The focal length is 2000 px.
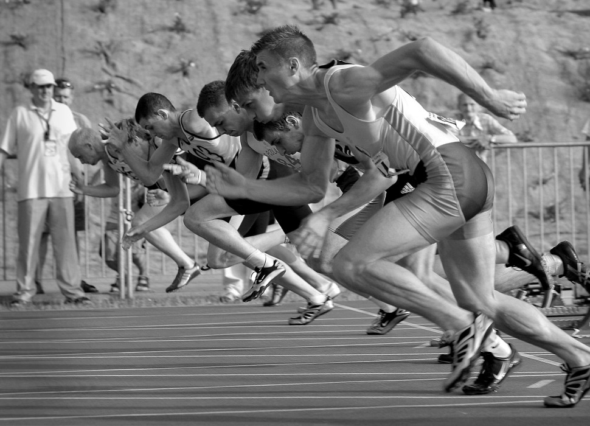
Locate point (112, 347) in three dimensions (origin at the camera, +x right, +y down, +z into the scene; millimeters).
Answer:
(-1184, 876, 12977)

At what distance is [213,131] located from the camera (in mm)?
14086

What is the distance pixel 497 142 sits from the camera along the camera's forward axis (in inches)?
798

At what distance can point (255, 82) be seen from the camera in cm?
987

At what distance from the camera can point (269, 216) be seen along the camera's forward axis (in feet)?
56.7

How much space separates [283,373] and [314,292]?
4.77m

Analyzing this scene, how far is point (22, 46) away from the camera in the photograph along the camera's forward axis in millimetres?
35844

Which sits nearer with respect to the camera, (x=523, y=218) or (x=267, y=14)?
(x=523, y=218)

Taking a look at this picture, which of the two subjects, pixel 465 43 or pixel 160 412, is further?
pixel 465 43

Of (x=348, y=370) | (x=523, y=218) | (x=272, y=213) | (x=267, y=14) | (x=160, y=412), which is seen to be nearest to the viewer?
(x=160, y=412)

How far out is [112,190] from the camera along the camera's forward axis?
18.2 m

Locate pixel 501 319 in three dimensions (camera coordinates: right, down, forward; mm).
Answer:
(859, 441, 8305)

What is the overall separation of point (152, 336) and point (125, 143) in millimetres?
2226

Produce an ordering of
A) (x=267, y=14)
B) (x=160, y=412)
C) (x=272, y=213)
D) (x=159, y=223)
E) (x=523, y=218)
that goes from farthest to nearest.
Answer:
(x=267, y=14) > (x=523, y=218) > (x=272, y=213) > (x=159, y=223) > (x=160, y=412)

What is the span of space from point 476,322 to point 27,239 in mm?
10947

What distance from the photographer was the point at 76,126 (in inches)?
753

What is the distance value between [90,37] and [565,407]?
1146 inches

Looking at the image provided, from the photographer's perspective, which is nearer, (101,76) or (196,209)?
(196,209)

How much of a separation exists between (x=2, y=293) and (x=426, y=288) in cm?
1239

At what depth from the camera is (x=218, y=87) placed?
12258mm

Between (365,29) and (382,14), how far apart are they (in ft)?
2.54

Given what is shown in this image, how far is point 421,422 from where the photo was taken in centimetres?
755

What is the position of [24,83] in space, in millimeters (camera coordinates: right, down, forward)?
(-4775, -2288, 35187)
